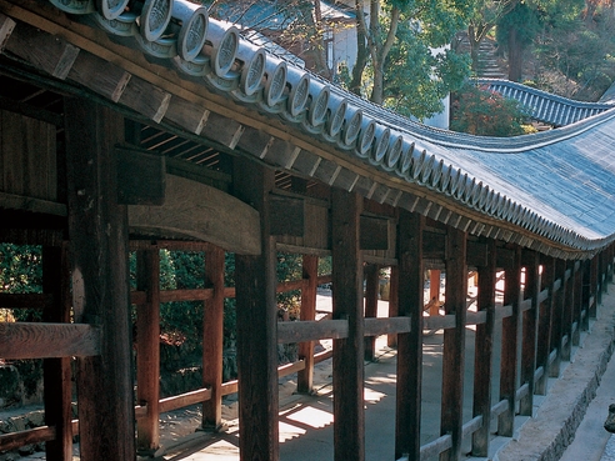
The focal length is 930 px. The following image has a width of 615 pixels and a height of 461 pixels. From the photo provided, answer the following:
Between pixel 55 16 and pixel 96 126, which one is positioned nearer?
pixel 55 16

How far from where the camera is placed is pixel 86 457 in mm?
3656

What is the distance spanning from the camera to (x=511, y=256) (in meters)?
10.2

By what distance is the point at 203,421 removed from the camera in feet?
32.2

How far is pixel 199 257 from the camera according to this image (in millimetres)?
13377

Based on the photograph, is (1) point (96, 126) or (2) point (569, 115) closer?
(1) point (96, 126)

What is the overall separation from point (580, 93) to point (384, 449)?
3699cm

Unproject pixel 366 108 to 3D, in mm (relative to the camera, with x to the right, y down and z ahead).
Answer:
(551, -1136, 8639)

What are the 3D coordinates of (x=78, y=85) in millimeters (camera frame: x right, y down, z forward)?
(-766, -485, 3155)

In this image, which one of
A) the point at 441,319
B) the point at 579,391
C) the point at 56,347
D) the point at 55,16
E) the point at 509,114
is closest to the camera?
the point at 55,16

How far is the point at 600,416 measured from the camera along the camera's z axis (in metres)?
12.4

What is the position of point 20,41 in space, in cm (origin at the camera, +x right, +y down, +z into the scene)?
(-76, -50, 251)

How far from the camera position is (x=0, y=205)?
3802 millimetres

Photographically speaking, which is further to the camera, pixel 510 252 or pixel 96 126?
pixel 510 252

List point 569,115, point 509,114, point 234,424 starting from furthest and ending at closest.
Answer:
1. point 569,115
2. point 509,114
3. point 234,424

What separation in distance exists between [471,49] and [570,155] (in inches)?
704

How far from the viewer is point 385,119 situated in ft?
30.4

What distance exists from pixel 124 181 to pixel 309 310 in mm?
7715

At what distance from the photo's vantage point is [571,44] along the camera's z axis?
42874 millimetres

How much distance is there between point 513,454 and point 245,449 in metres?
5.54

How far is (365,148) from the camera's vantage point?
421cm

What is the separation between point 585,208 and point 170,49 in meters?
11.4

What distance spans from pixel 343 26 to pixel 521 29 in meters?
25.3
